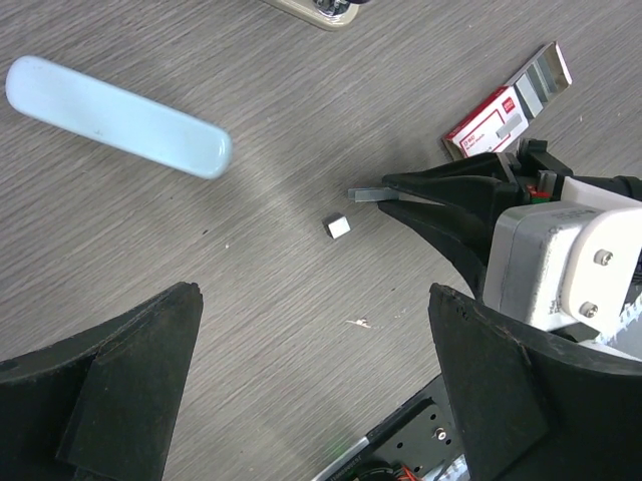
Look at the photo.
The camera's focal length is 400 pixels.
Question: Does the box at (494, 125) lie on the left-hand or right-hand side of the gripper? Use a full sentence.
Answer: Aligning the TCP with the box at (494, 125) requires a shift to the right.

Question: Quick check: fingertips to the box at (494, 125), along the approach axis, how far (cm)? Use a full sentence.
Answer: The fingertips would draw level with the box at (494, 125) after a forward move of 18.3 cm.

